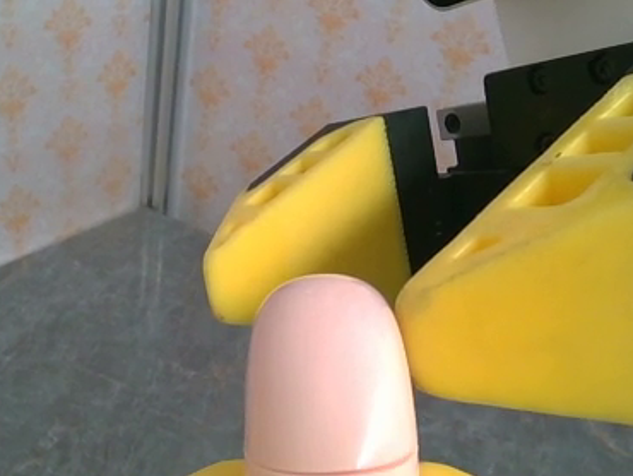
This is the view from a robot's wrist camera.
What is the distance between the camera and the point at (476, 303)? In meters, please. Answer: 0.087 meters
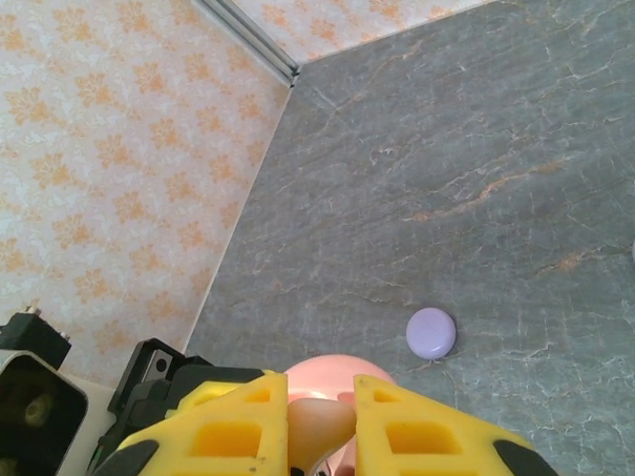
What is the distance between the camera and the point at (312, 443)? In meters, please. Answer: 0.088 meters
